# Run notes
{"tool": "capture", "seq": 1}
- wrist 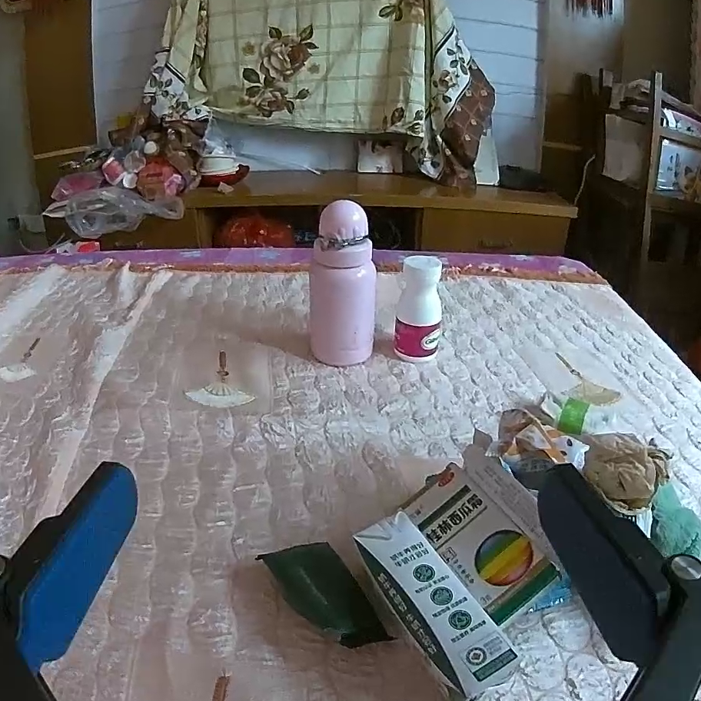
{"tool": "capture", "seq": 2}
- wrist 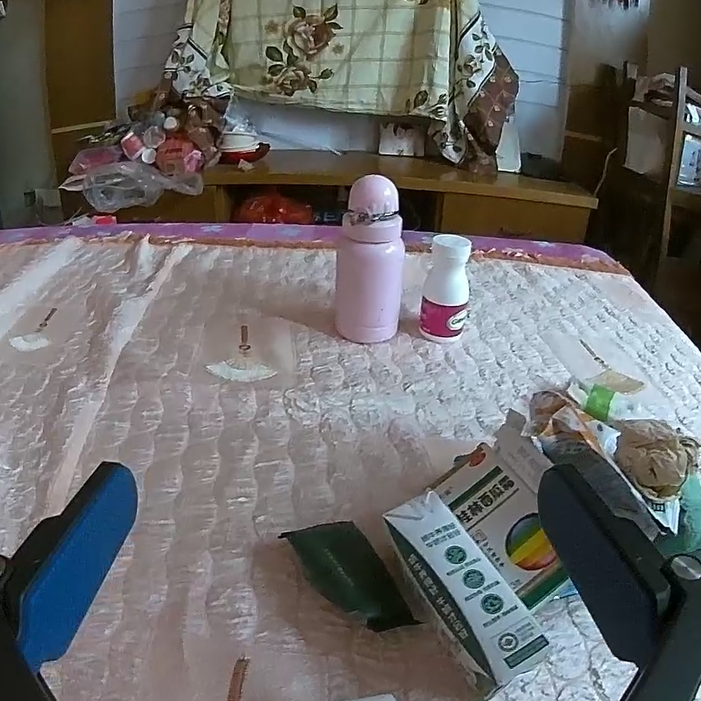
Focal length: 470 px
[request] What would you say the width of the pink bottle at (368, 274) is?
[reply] ~7 cm.
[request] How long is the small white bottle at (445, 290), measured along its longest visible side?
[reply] ~11 cm.
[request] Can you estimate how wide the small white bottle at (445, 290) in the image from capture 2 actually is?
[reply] ~5 cm.
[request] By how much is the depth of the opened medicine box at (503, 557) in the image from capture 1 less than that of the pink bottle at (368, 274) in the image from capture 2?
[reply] 22 cm.
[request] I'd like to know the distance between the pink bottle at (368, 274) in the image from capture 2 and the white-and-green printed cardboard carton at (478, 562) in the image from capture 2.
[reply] ~29 cm.
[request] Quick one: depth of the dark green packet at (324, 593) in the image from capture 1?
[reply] ~24 cm.
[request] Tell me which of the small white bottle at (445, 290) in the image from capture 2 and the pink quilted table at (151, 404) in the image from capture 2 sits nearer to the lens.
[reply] The pink quilted table.
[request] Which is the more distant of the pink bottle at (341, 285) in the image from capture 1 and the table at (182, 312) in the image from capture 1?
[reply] The table.
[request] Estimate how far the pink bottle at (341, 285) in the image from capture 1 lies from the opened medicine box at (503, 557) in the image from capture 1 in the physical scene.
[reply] ~29 cm.
